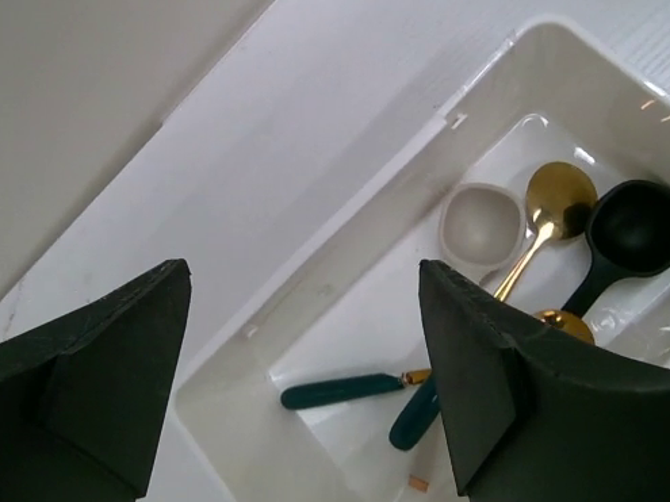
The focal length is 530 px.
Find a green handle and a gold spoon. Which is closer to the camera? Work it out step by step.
Green handle: pixel (333, 391), depth ≈ 31.5 cm
Gold spoon: pixel (562, 192), depth ≈ 28.4 cm
Depths: 28.4 < 31.5
Answer: gold spoon
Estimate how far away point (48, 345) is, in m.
0.087
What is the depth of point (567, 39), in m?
0.227
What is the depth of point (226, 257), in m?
0.372
